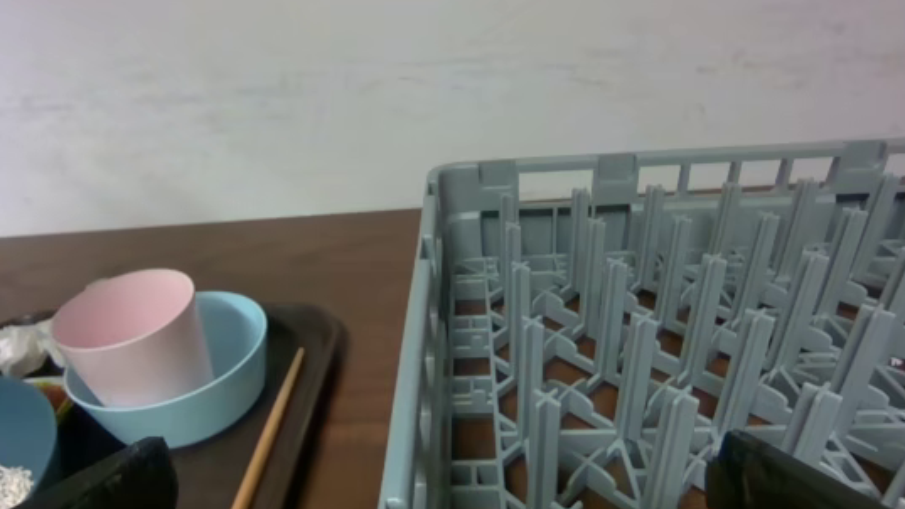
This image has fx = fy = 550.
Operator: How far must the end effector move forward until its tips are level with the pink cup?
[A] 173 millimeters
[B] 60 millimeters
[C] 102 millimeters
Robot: A
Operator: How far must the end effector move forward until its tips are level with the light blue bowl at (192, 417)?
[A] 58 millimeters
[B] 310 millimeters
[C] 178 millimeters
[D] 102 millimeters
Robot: C
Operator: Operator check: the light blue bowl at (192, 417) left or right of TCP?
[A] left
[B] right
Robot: A
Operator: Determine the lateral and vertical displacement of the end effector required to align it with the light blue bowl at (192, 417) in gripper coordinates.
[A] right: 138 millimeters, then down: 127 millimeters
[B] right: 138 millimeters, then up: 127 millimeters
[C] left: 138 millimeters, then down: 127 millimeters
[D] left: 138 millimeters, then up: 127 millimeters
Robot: C
